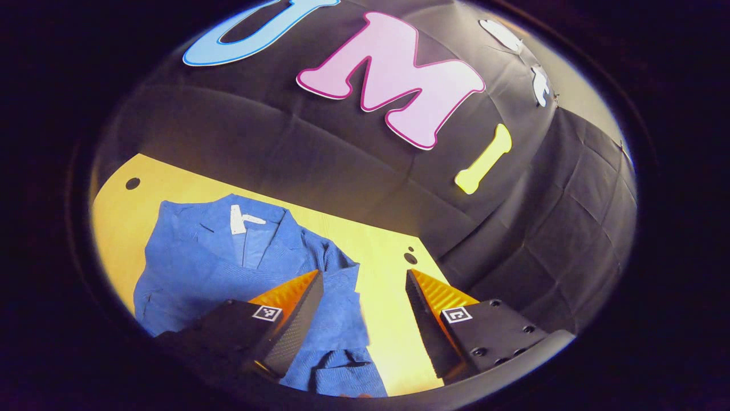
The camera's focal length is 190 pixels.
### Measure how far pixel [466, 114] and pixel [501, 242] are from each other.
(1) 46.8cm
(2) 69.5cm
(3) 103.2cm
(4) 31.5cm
2

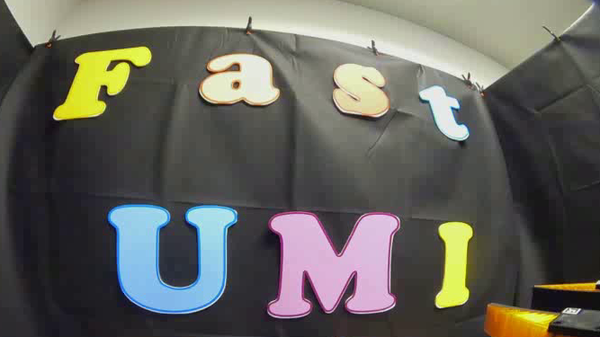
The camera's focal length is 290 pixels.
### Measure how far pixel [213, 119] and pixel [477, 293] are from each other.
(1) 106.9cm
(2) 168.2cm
1

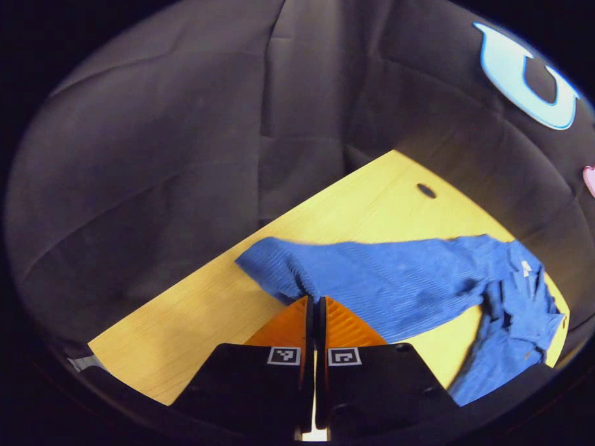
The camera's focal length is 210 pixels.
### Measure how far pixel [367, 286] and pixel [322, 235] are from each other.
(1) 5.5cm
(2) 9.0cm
2

